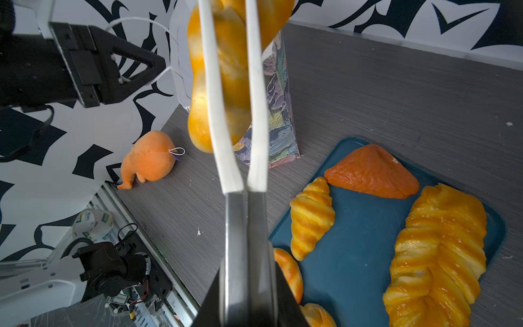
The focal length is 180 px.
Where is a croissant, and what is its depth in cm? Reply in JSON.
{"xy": [311, 205], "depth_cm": 33.2}
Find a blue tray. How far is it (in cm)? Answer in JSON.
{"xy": [346, 274], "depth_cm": 32.1}
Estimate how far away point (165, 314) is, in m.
0.409
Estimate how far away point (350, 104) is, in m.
0.418
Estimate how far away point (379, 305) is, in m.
0.295
